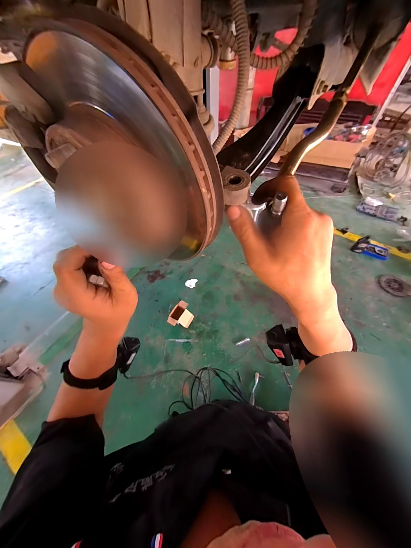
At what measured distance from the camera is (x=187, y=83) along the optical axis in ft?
0.652

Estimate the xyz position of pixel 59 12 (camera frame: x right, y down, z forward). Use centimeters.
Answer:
(-28.7, -51.4, 36.7)

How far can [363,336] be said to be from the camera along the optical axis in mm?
1666

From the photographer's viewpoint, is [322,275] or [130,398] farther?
[130,398]

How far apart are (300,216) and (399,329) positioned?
219.9cm

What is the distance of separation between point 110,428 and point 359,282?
2365 mm

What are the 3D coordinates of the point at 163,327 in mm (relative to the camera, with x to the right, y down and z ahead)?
(-353, 444, 1559)

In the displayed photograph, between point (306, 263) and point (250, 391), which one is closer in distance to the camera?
point (306, 263)

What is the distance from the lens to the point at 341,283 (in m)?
2.009

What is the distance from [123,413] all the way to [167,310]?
757 mm

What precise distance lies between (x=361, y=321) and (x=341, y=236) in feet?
3.239

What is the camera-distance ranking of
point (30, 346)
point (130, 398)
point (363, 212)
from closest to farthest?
point (130, 398) → point (30, 346) → point (363, 212)

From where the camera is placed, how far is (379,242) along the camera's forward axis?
199.9 centimetres

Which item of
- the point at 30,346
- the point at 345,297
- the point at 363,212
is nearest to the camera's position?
the point at 30,346

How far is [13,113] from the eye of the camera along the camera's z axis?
0.191 meters

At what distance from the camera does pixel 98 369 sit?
28.8 cm

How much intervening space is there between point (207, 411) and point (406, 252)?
8.382 feet

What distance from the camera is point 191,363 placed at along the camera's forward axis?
141.2cm

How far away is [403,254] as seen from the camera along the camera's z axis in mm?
1797

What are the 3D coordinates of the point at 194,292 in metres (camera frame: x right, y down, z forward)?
(-0.099, 0.177, 1.760)

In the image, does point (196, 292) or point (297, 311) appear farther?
point (196, 292)

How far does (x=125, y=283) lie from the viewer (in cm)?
22.0

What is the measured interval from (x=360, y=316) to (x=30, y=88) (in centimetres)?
225.3
